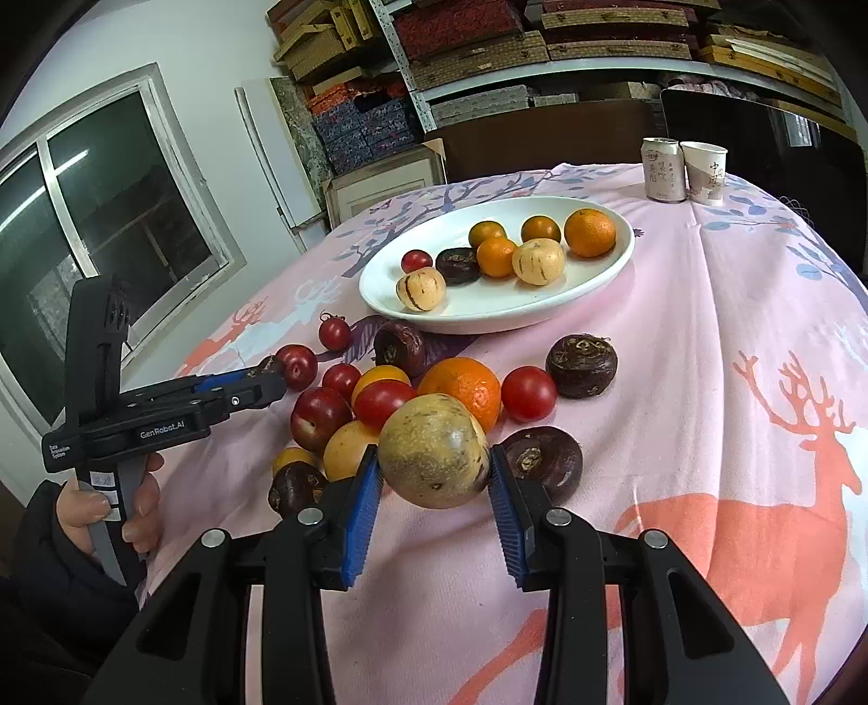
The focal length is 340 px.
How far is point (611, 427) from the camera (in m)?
0.151
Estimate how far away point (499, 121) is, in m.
0.980
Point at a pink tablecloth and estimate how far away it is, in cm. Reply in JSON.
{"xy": [705, 379], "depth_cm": 14.3}
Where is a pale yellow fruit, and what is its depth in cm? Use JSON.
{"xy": [432, 451], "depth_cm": 9.7}
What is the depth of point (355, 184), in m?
1.341
